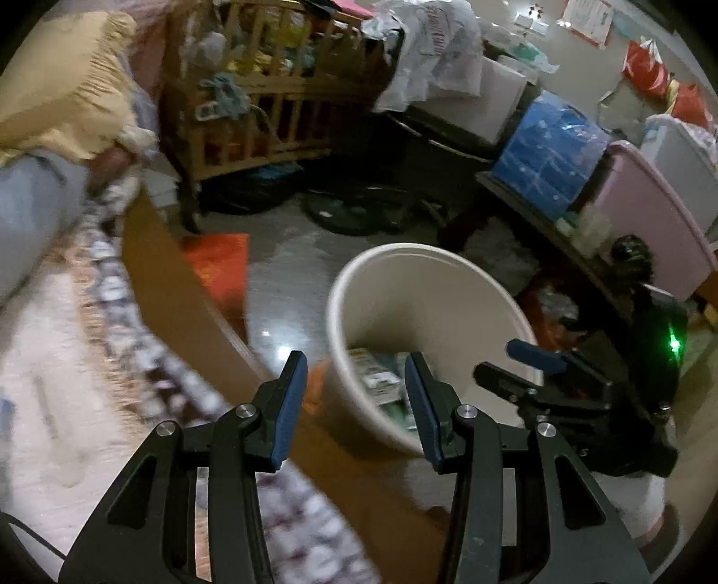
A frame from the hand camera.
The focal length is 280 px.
[request] What margin of depth does the point at 390,237 have over the point at 444,141 in cm? No need to be exact. Digits only.
[reply] 33
[request] What's the distance between the bin @ 431,288 and the point at 175,99 in cm? No need to be exact. Digits only.
[reply] 105
[request] Depth of the bin @ 431,288 from the viewer in cm? No need to be exact. Digits only.
[reply] 40
[request] distance the point at 390,237 and the point at 238,132
Measure in cm. No need to be exact. Digits only.
[reply] 73
